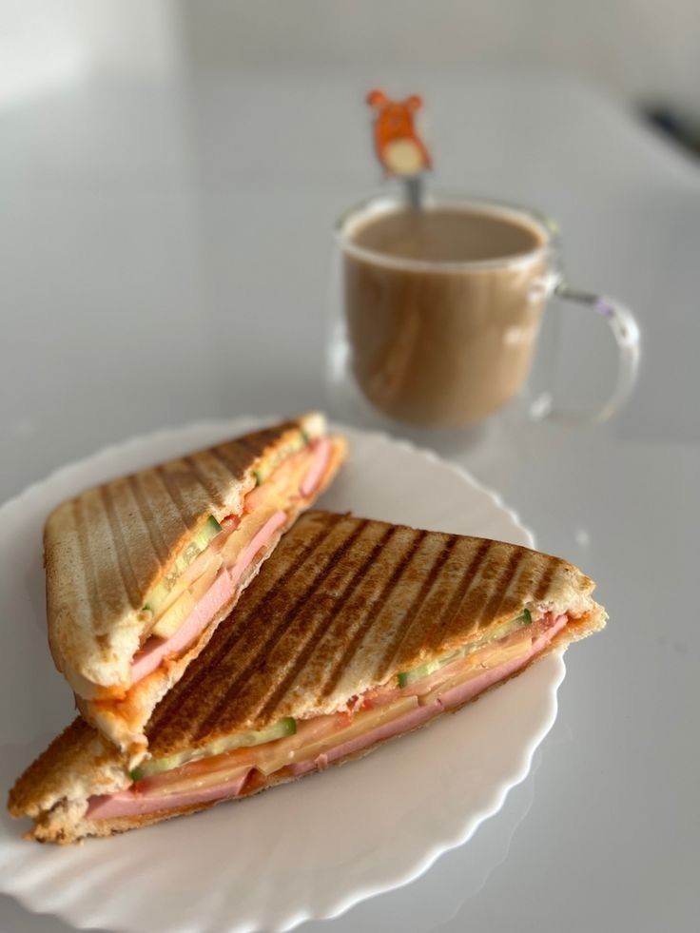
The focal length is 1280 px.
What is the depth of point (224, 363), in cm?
50.7
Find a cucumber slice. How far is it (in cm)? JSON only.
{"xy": [217, 748], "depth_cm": 30.3}
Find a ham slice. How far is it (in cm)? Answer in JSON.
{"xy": [334, 752], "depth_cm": 30.9}
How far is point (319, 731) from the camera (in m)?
0.308
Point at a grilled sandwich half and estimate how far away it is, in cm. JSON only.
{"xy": [318, 669], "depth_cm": 31.1}
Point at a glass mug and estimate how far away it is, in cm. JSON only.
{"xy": [451, 313], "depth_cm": 41.4}
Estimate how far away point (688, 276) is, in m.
0.593
